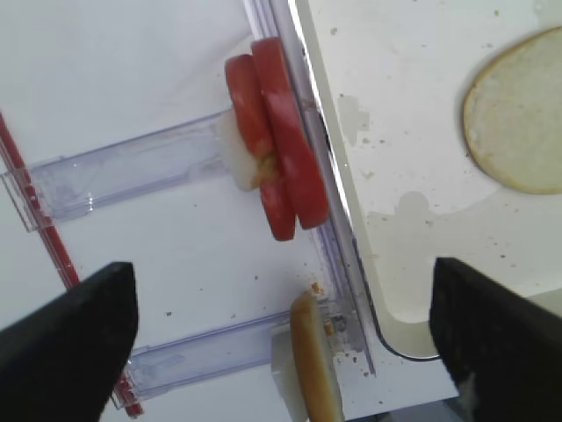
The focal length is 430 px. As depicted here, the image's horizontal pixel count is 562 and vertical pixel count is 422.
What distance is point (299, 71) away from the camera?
0.788ft

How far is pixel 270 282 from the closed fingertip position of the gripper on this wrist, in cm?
16.6

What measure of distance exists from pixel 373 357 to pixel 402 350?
32 millimetres

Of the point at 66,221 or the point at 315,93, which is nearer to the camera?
the point at 315,93

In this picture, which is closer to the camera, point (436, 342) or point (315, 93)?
point (436, 342)

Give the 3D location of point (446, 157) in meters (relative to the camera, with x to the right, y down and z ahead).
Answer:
(0.096, -0.020, 0.254)

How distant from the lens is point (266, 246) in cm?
27.5

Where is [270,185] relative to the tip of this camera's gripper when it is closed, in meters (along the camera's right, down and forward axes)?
(-0.007, -0.030, 0.080)

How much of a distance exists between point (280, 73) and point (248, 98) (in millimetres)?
17

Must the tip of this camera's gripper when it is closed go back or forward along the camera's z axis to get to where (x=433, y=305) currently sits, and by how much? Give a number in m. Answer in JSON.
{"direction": "back", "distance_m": 0.019}

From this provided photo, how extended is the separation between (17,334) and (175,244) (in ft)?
0.65

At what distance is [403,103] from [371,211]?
0.220 feet

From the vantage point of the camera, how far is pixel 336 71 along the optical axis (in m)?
0.24

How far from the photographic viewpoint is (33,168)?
26.1 centimetres

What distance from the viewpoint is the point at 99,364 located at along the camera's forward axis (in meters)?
0.09

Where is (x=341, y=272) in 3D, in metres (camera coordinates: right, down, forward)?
(0.038, 0.052, 0.279)

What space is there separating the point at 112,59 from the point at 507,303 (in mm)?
229

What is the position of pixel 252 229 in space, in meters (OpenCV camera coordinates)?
(-0.019, 0.025, 0.272)

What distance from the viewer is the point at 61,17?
0.772 feet

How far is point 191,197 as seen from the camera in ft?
0.87

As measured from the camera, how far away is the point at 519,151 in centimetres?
25.0

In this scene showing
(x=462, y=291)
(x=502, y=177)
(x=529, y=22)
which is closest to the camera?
(x=462, y=291)

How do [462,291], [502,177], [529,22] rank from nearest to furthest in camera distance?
[462,291] → [529,22] → [502,177]

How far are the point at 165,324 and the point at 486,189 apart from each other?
0.734 ft

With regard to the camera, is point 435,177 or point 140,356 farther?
point 435,177

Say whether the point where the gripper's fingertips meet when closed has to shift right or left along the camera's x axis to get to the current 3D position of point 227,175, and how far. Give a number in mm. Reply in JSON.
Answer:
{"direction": "left", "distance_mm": 34}

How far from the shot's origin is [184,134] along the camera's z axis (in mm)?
254
